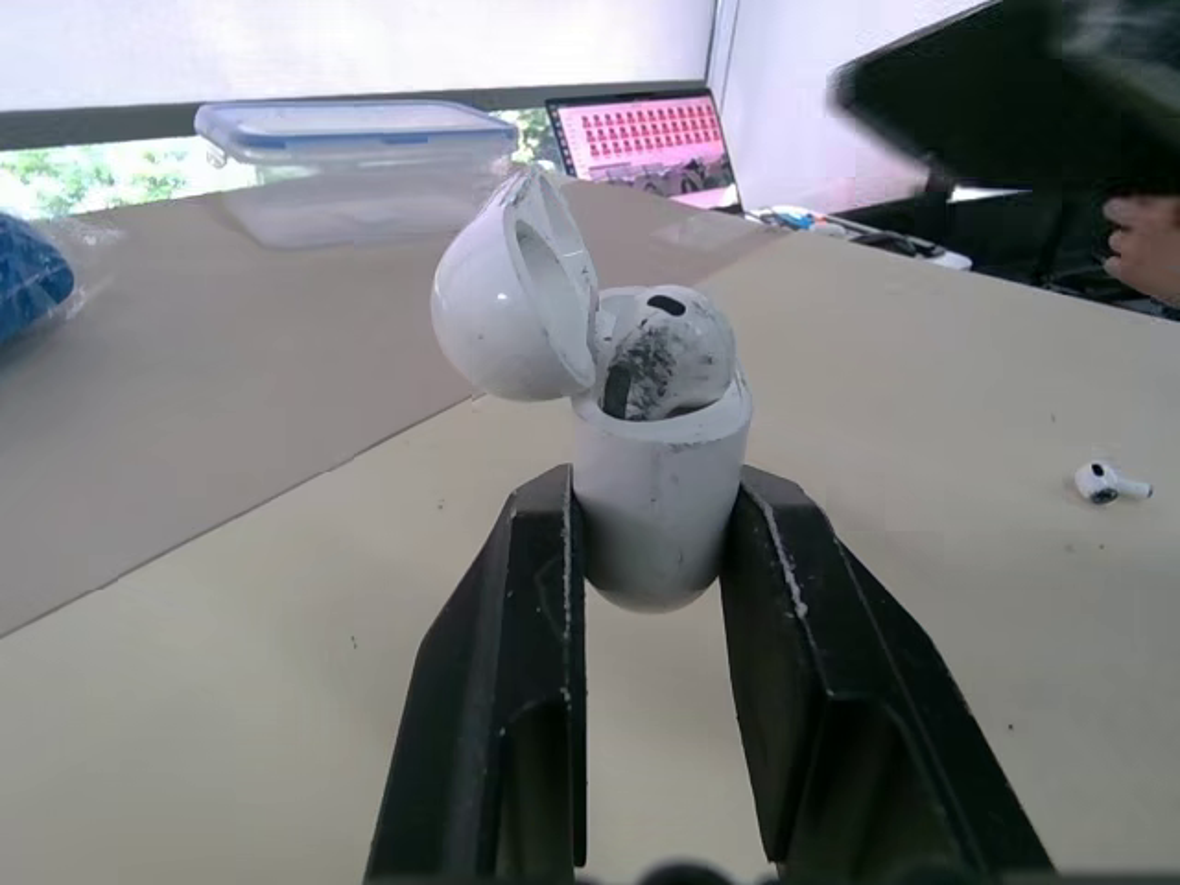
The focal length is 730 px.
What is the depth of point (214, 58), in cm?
70.3
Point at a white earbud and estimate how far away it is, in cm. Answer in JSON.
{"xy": [1099, 483], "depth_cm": 28.5}
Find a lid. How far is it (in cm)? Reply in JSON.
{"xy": [268, 133], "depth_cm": 43.8}
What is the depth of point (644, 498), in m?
0.077
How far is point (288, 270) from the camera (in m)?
0.437
